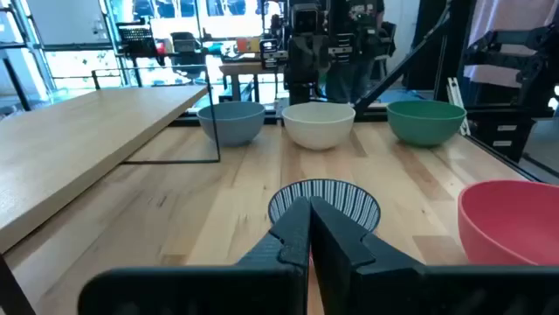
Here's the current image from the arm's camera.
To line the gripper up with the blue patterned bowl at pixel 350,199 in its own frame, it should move 74 millimetres to the right and 110 millimetres down.
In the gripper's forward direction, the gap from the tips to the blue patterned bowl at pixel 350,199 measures 216 millimetres.
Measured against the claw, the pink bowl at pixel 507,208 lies right.
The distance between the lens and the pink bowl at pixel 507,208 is 317 millimetres.
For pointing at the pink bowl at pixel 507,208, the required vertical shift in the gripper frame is down.
